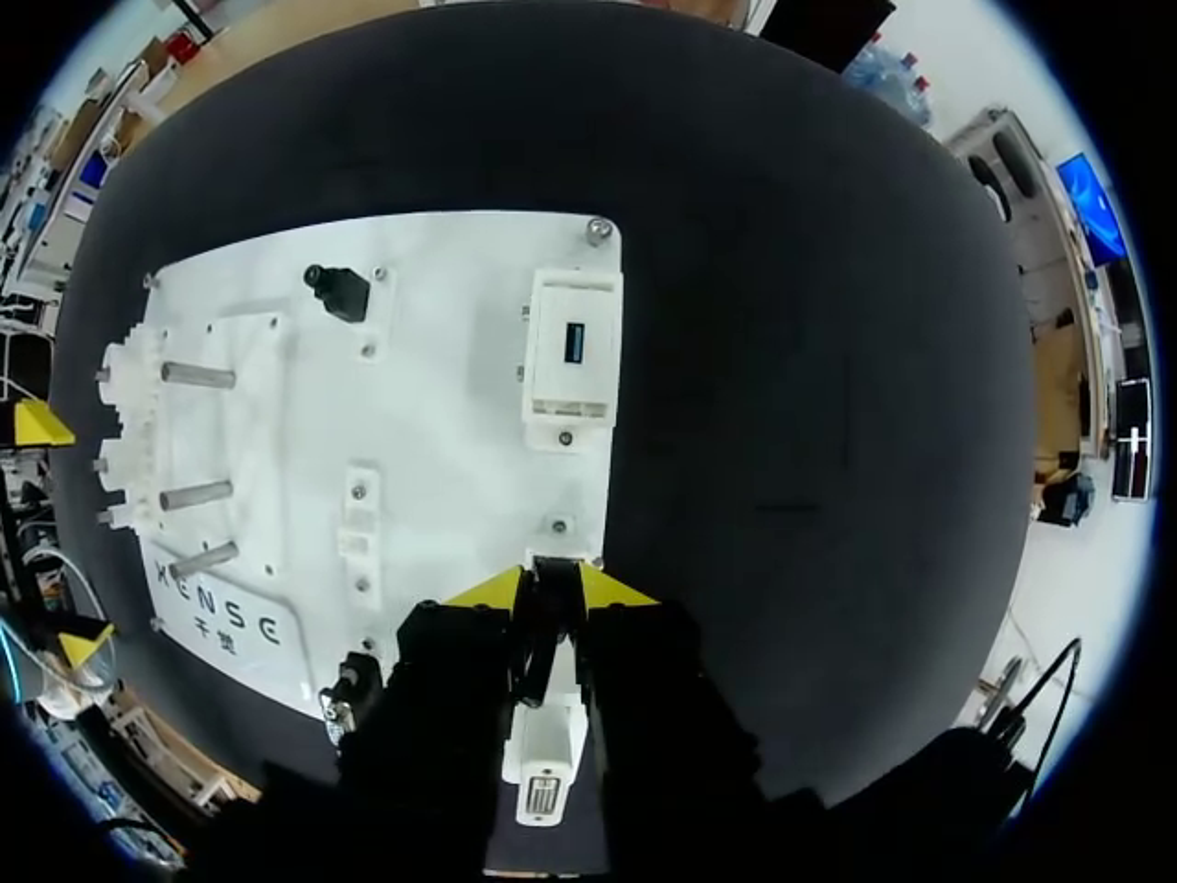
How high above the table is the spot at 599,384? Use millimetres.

roughly 28 mm

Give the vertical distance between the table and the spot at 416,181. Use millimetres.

roughly 0 mm

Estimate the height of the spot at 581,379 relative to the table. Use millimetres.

roughly 27 mm

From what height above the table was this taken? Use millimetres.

roughly 143 mm

